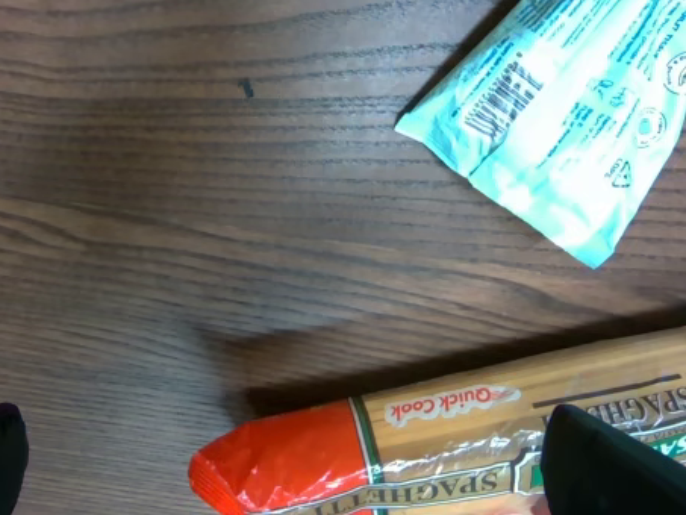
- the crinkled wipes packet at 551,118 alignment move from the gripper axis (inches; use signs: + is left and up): (-3.5, 1.7)
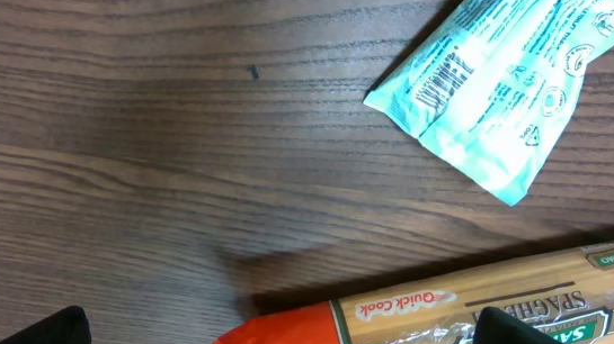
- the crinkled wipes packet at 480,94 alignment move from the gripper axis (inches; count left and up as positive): (-3.5, 1.7)
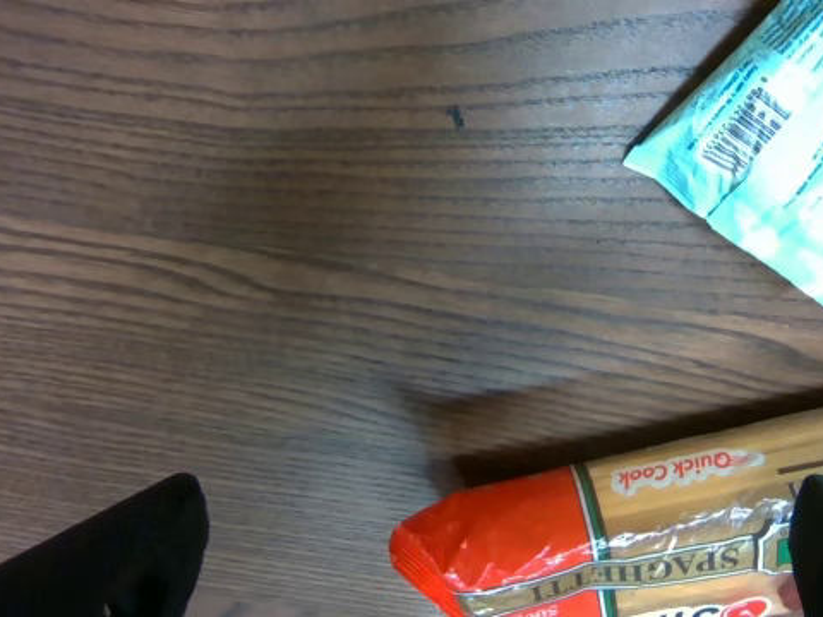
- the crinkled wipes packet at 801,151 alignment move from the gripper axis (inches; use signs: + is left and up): (-3.6, 1.7)
